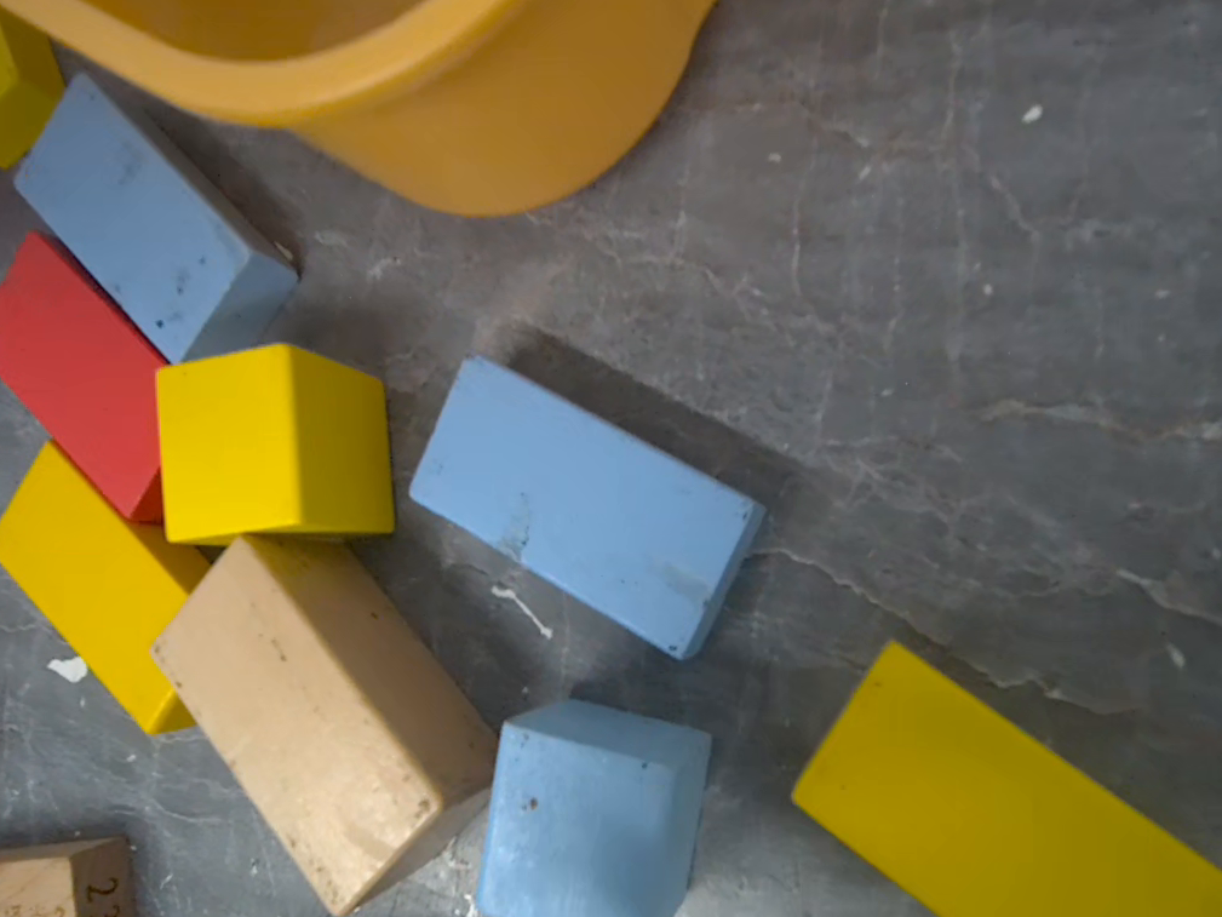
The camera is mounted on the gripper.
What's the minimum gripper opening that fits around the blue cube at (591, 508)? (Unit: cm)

2.8

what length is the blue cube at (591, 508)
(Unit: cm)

6.1

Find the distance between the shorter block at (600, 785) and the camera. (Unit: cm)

12.7

